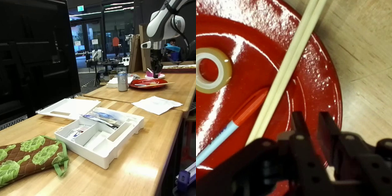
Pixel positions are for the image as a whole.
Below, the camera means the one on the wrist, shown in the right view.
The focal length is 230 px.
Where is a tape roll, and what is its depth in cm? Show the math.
Position in the image: (223, 65)
Endpoints: (206, 47), (210, 93)
Size in pixels = √((210 - 206)² + (93 - 47)²) = 46 px
True size ≈ 4.6 cm
Distance = focal length × true size / size in pixels = 230 × 4.6 / 46 = 23.0 cm
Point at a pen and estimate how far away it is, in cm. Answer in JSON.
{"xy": [216, 143], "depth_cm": 25.8}
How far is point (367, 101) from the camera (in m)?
0.232
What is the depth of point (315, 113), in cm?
22.6
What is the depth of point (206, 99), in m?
0.251
